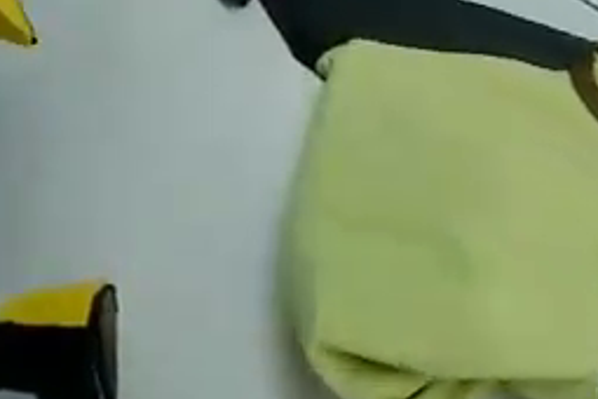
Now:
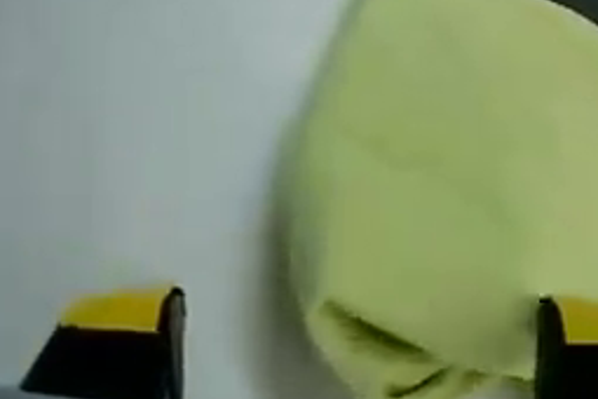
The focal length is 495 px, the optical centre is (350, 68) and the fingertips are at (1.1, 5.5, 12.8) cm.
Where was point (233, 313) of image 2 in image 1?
[260, 365]
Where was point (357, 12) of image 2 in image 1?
[323, 111]
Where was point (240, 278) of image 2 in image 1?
[259, 340]
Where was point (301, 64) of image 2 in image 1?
[282, 166]
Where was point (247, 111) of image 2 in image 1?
[245, 213]
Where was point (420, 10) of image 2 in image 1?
[376, 96]
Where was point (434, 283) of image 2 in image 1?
[413, 317]
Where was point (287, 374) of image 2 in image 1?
out of view
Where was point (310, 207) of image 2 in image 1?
[300, 278]
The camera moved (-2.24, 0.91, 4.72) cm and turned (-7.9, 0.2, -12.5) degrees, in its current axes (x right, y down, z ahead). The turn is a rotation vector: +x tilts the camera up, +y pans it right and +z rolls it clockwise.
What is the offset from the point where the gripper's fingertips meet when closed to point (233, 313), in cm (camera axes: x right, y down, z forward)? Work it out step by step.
Match in image 1: (260, 365)
Lens distortion: too large to triangulate
Estimated depth ≈ 14.8 cm
Right of the camera ≈ -3.9 cm
Down from the camera ≈ 8.2 cm
From the fingertips = (right, down, depth) - fingertips = (-3.9, 8.2, 14.8) - (1.1, 5.5, 12.8) = (-5.0, 2.7, 2.0) cm
Would the fingertips close on that exact spot? no
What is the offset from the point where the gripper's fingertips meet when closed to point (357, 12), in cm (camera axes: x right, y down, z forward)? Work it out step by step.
Match in image 1: (323, 111)
Lens distortion: small
Without the rotation = (323, 111) rotated by (7.9, -0.2, 12.5) degrees = (320, 36)
Parallax in x = 320 - 357 = -37 px
Pixels from centre = 320 - 350 = -30 px
Depth = (focal length * move right - pixels from centre * move ahead) / parallax = (495 * (-2.24) - (-30) * 4.72) / (-37) = (-1108.8 - (-141.6)) / (-37) = -967.2 / (-37) = 26.1 cm
Right of the camera = (x - centre x) * depth / focal length = (357 - 350) * 26.1 / 495 = 0.4 cm
Down from the camera = (y - centre y) * depth / focal length = (12 - 68) * 26.1 / 495 = -3.0 cm
From the fingertips = (right, down, depth) - fingertips = (0.4, -3.0, 26.1) - (1.1, 5.5, 12.8) = (-0.7, -8.5, 13.3) cm
Would the fingertips close on that exact spot? no
